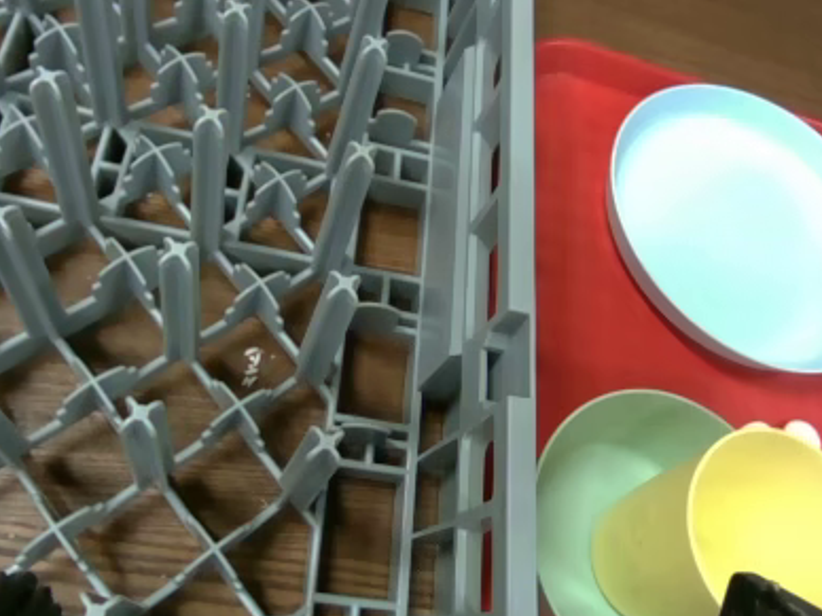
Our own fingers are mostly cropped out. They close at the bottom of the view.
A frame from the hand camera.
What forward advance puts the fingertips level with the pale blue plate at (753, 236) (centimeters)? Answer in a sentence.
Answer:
Depth-wise, along the approach, the pale blue plate at (753, 236) lies in front of the fingers by 32.0 cm.
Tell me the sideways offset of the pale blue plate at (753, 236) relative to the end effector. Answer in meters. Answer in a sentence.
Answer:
Taken left-right from the claw, the pale blue plate at (753, 236) is located 0.212 m right.
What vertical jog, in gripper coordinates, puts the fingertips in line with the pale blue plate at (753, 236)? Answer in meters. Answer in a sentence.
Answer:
For the arm to point straight at the pale blue plate at (753, 236), its up/down shift in the gripper's own frame is 0.035 m down.
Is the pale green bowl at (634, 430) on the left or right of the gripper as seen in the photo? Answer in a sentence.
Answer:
The pale green bowl at (634, 430) lies to the gripper's right.
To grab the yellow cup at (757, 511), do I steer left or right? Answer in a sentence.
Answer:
To bring the tool in line with the yellow cup at (757, 511), nudge it right.
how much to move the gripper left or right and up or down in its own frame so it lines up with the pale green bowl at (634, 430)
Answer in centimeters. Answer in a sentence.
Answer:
In the tool frame, pointing the fingers straight at the pale green bowl at (634, 430) calls for a shift of 11.0 cm right and 8.8 cm down.
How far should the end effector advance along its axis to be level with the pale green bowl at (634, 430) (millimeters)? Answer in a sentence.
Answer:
The forward offset of the pale green bowl at (634, 430) from the gripper's fingertips along the tool axis is 192 mm.
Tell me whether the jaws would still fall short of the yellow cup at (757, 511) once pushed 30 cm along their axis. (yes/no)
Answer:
no
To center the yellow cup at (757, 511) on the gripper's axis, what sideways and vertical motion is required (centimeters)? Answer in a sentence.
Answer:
In the end effector's frame, pointing the fingers straight at the yellow cup at (757, 511) calls for a shift of 13.3 cm right and 8.2 cm down.
